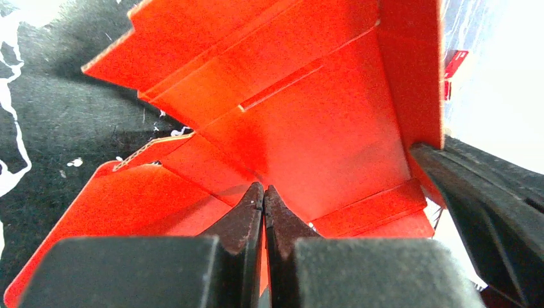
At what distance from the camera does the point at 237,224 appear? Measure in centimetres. 8.9 cm
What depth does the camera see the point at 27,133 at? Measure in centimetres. 8.9 cm
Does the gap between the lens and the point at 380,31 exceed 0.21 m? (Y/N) N
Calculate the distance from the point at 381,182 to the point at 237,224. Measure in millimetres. 117 mm
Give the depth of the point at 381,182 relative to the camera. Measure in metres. 0.173 m
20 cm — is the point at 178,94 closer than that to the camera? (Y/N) Y
